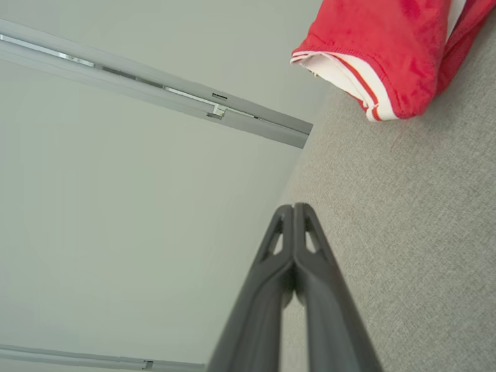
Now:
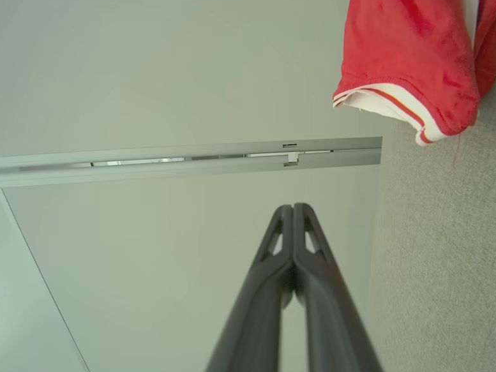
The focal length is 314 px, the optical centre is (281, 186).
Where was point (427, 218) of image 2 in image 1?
[339, 198]
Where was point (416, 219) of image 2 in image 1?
[328, 197]
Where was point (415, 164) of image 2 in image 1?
[345, 146]
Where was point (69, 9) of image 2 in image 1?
out of view
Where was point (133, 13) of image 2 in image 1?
out of view
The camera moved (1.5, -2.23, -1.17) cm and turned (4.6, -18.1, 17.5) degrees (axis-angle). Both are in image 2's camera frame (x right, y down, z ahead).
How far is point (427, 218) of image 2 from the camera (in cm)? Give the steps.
Same point in image 1: (339, 198)
Lens distortion: small
With the camera's turn undone = (339, 198) rotated by (-4.6, 18.1, -17.5) degrees = (456, 189)
Parallax in x = 456 - 427 = 29 px
Pixels from centre = 456 - 281 = 175 px
Depth = (focal length * move right - pixels from centre * move ahead) / parallax = (314 * 1.5 - 175 * (-1.17)) / 29 = (471 - (-204.75)) / 29 = 675.75 / 29 = 23.3 cm
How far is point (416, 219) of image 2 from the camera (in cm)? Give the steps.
Same point in image 1: (328, 197)
Lens distortion: small
With the camera's turn undone = (328, 197) rotated by (-4.6, 18.1, -17.5) degrees = (443, 192)
Parallax in x = 443 - 416 = 27 px
Pixels from centre = 443 - 281 = 162 px
Depth = (focal length * move right - pixels from centre * move ahead) / parallax = (314 * 1.5 - 162 * (-1.17)) / 27 = (471 - (-189.54)) / 27 = 660.54 / 27 = 24.5 cm
